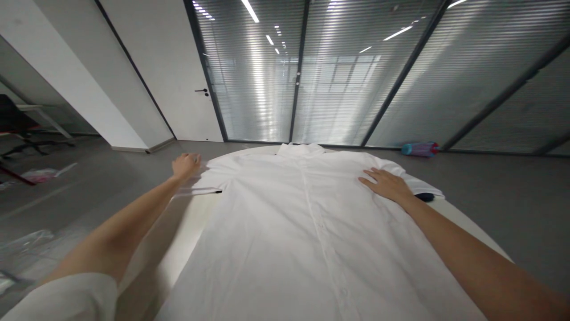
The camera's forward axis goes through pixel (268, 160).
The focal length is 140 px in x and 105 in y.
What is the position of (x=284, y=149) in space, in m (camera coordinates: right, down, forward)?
(0.065, -0.061, 0.589)

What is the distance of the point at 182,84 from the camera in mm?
1815

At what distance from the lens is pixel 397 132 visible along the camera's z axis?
2.016 metres

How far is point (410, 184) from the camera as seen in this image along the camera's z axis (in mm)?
417

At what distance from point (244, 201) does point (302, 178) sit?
202 millimetres

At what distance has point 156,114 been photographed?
2.171 meters

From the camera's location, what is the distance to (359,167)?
0.502 metres

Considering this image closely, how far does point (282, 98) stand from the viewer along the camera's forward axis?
482.4 cm

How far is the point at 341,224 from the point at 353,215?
0.152ft

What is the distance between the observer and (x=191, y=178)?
18.56 inches

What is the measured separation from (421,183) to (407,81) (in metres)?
2.591

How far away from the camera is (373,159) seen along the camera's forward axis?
1.663ft

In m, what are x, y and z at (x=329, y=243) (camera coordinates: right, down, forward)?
(0.114, 0.207, 0.266)

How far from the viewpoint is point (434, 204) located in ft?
1.238

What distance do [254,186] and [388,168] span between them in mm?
463

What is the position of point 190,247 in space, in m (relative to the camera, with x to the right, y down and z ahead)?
(-0.151, 0.221, 0.271)
